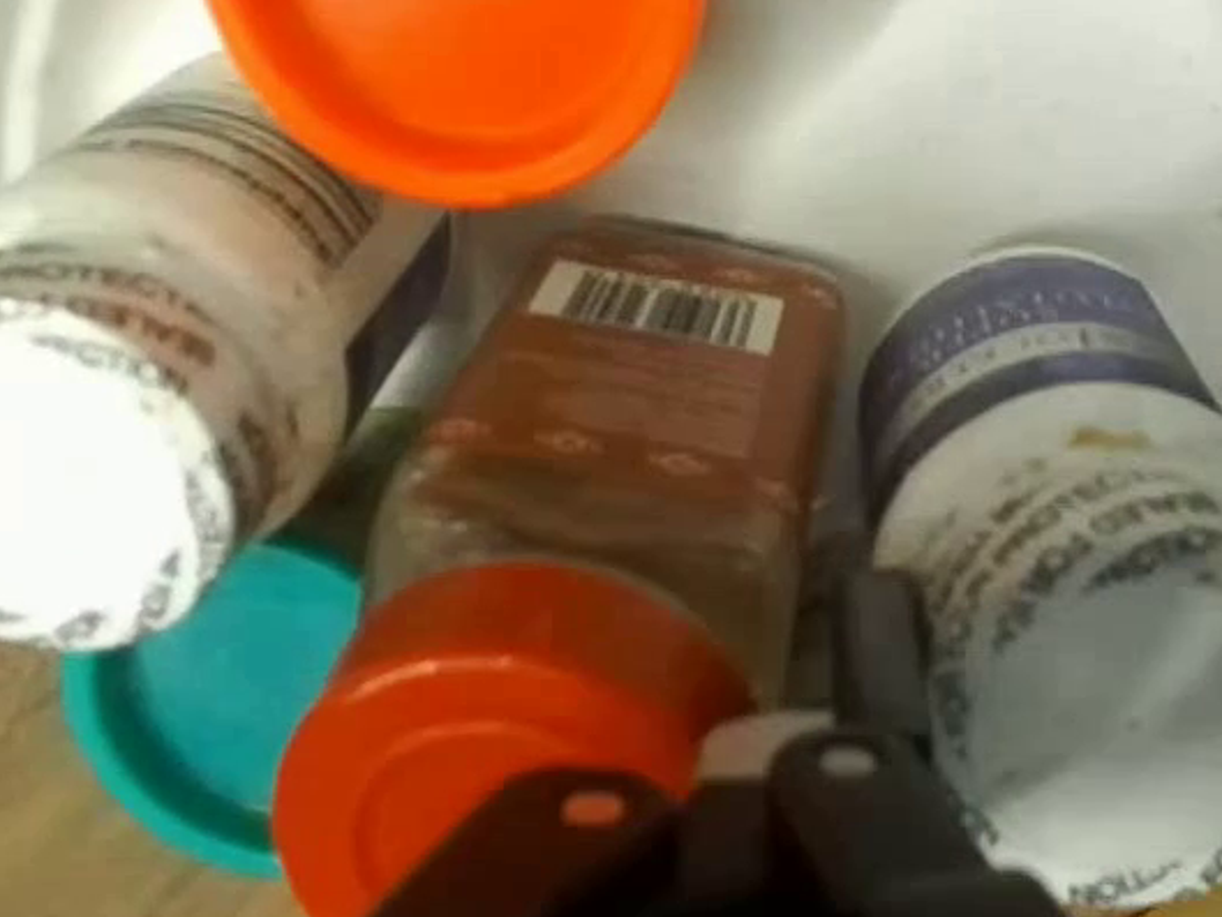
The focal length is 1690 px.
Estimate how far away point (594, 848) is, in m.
0.113
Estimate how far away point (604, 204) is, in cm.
23.6
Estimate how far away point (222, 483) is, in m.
0.164
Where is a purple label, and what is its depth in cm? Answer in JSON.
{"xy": [1040, 319], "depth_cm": 19.3}
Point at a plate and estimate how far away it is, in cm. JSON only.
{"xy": [1112, 19], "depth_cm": 21.8}
